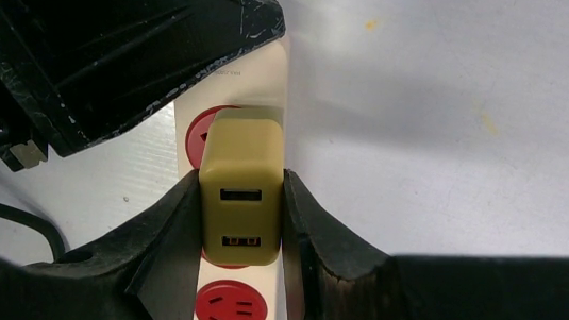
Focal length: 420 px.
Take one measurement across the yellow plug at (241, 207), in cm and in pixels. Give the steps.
Real size ≈ 5.6 cm
Edges: (241, 108), (241, 265)
Size in pixels = 265 - 108 = 157 px
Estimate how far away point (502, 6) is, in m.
0.16
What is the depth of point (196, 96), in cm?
15.9
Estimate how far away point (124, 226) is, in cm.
9.3
